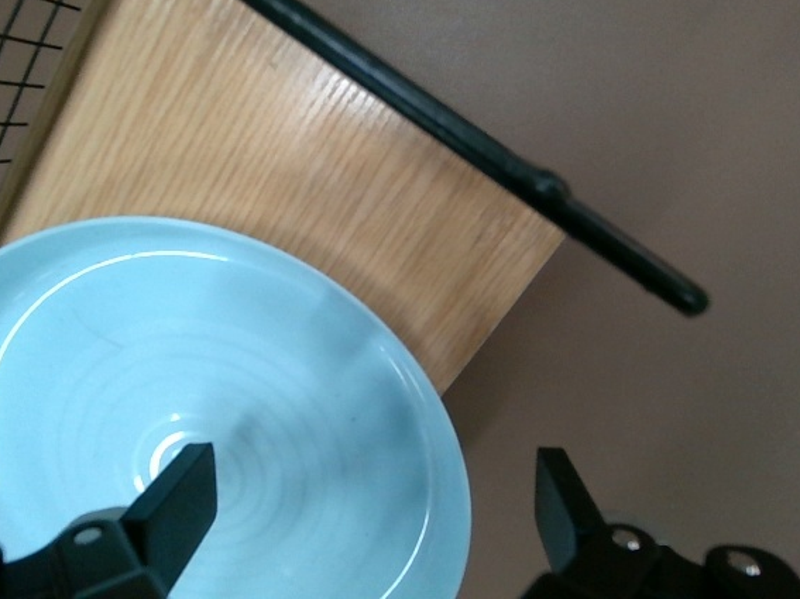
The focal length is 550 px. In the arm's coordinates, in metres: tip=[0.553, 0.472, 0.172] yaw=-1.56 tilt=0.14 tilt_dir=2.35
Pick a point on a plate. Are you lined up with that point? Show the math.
Plate: pixel (129, 338)
Spot straight below the gripper: (384, 448)
Error right in the image ≈ -0.079 m
Error up in the image ≈ 0.036 m
Image right, in the arm's axes = (cos(yaw), sin(yaw)) = (cos(-1.56), sin(-1.56)) = (0.011, -1.000)
Image up, in the arm's axes = (-sin(yaw), cos(yaw)) = (1.000, 0.011)
Move = error right × image right + error up × image up = -0.079 × (0.011, -1.000) + 0.036 × (1.000, 0.011) = (0.035, 0.079) m
New position = tip + move = (0.553, 0.472) + (0.035, 0.079) = (0.588, 0.551) m
Length of the move = √(0.035² + 0.079²) = 0.086 m
Lined up (within 0.02 m)? 0.086 ≥ 0.02, so no
